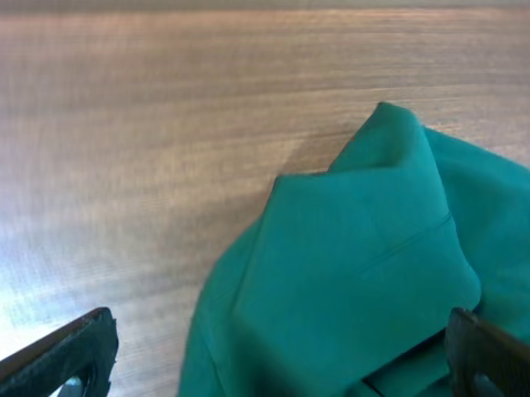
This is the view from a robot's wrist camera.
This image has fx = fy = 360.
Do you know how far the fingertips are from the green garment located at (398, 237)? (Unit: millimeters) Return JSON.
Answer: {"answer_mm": 87}
